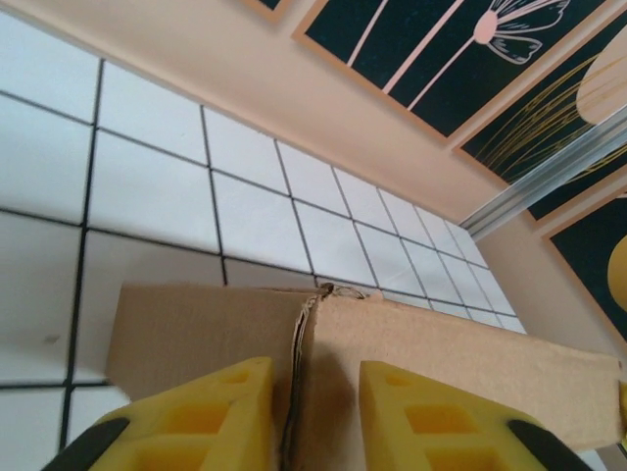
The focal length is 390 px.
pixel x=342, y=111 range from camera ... 20.5 inches
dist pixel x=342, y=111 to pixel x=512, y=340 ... 16.5 inches
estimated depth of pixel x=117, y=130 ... 12.3 inches
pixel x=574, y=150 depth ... 28.3 inches
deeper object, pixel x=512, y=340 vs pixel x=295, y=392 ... pixel x=512, y=340
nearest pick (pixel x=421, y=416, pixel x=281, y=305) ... pixel x=421, y=416
